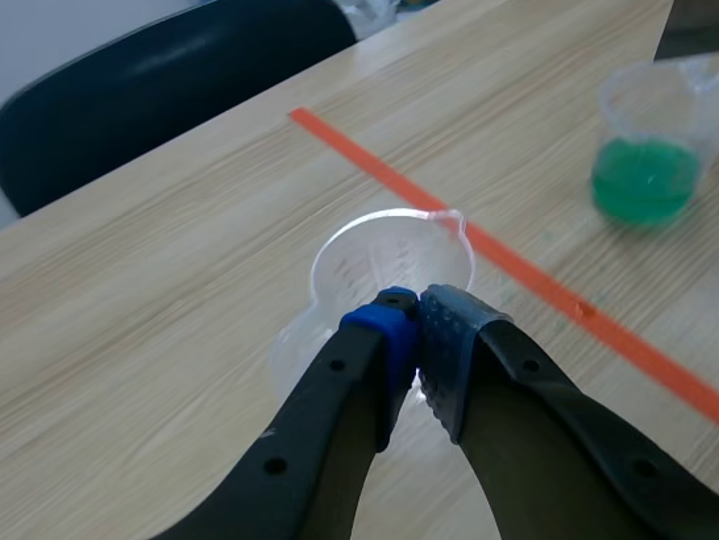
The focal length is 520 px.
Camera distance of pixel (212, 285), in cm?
Around 42.3 cm.
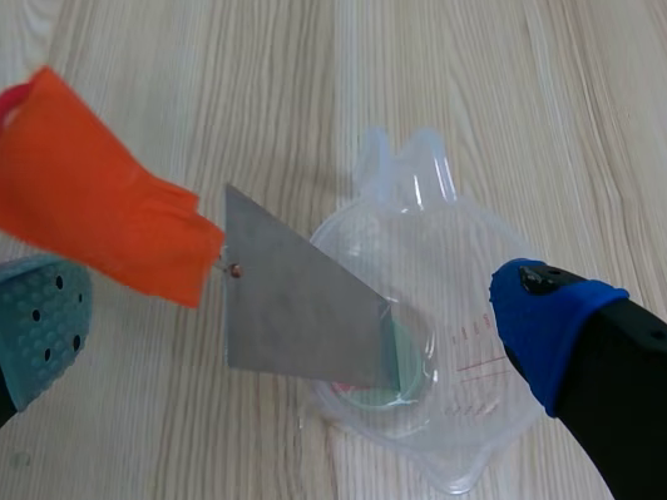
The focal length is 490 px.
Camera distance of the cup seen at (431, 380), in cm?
Around 23.9 cm.
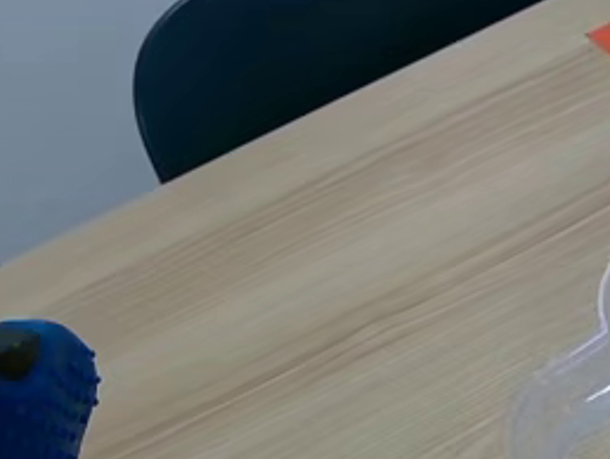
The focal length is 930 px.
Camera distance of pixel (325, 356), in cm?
Around 44.4 cm.
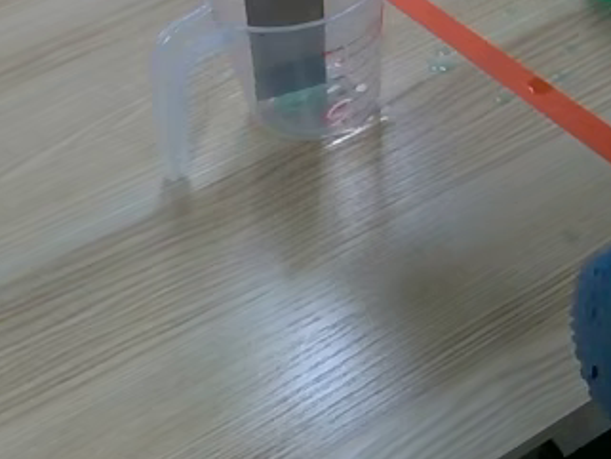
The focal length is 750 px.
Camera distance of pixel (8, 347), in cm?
Around 34.4 cm.
